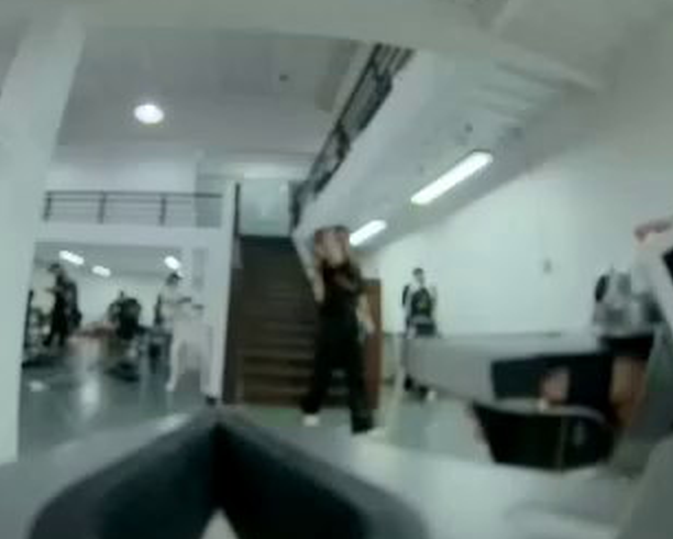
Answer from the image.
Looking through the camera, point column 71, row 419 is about 1.70 m away.
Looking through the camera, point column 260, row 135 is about 6.81 m away.
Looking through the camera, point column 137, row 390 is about 2.78 m away.
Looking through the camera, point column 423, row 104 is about 2.55 m away.
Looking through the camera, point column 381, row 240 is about 6.23 m away.
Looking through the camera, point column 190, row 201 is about 6.62 m away.
